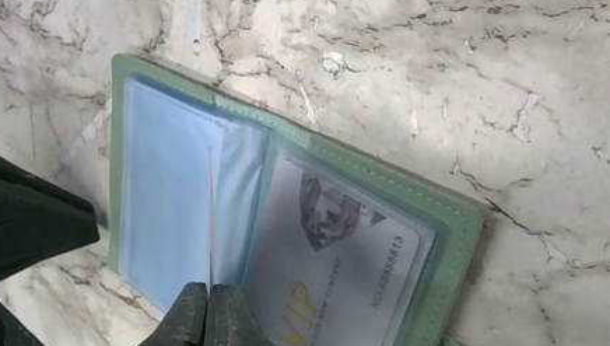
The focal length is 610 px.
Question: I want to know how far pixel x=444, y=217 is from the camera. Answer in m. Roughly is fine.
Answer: 0.17 metres.

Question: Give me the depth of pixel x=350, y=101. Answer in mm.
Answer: 186 millimetres.

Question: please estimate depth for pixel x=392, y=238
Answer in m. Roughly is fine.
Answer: 0.18 metres.

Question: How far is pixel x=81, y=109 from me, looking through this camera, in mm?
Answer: 279 millimetres.

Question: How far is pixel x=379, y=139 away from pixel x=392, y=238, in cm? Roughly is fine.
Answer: 3 centimetres.

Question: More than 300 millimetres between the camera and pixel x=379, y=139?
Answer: No.

